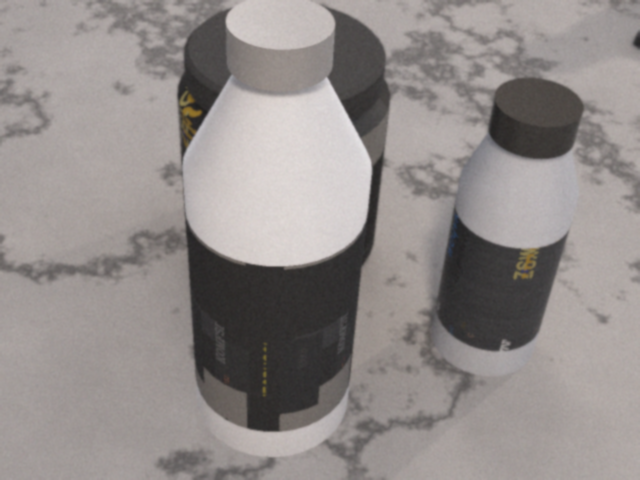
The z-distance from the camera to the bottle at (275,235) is 273 mm.
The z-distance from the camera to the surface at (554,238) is 334 mm.
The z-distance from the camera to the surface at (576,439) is 358 mm.
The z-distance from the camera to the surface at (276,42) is 251 mm.
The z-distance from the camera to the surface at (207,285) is 299 mm.
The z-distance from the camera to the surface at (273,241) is 275 mm.
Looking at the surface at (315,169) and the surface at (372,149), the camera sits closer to the surface at (315,169).
